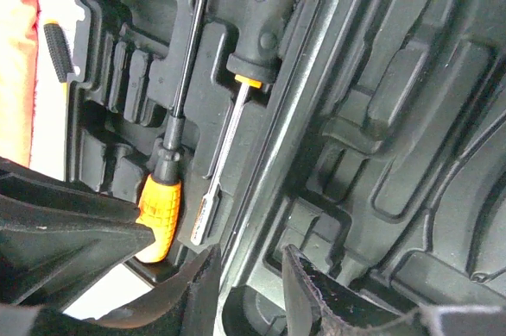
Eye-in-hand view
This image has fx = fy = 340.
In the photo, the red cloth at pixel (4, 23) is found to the left of the gripper.
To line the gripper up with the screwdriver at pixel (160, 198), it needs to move 5.6 cm to the left.
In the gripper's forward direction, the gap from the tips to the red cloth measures 20.1 cm.
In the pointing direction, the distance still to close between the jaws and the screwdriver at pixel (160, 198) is 5.7 cm.
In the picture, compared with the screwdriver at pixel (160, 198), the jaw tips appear lower.
